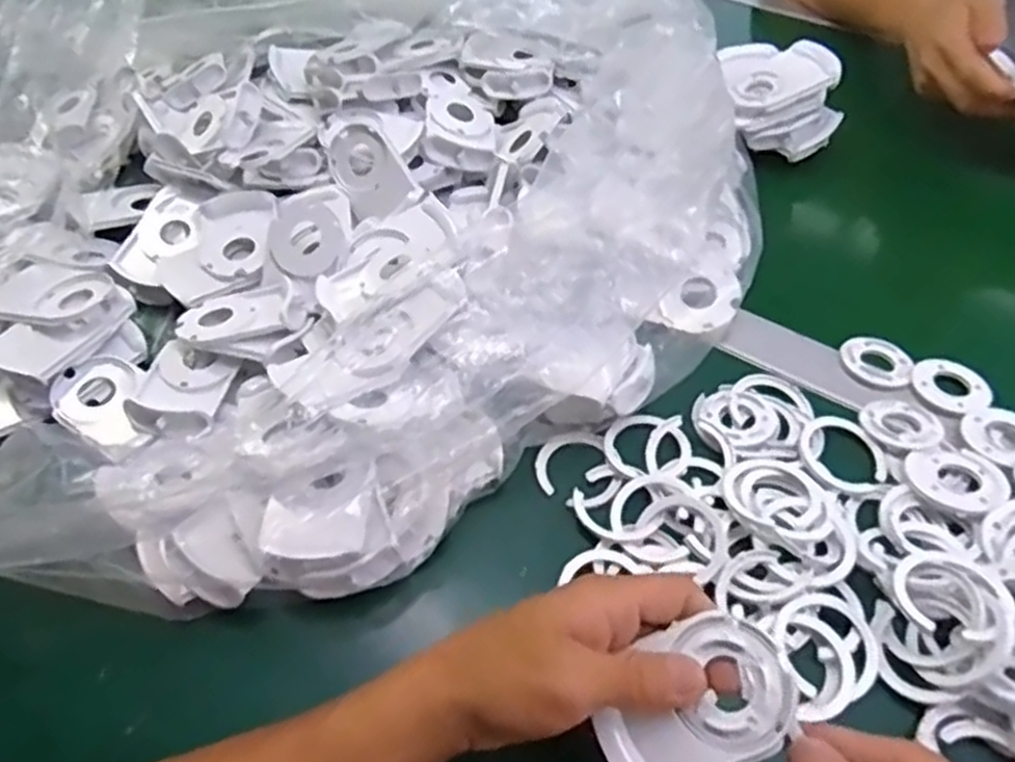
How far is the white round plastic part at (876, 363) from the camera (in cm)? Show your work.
Edges: (839, 353), (913, 368)
Actual size ≈ 5.0 cm
Size in pixels = √((913 − 839)² + (368 − 353)²) = 76 px
Focal length ≈ 790 px
Depth = focal length × actual size ÷ size in pixels = 790 × 5.0 ÷ 76 = 52.0 cm
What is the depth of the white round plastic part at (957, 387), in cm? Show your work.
Edges: (910, 378), (993, 399)
Actual size ≈ 5.3 cm
Size in pixels = √((993 − 910)² + (399 − 378)²) = 86 px
Depth = focal length × actual size ÷ size in pixels = 790 × 5.3 ÷ 86 = 48.7 cm
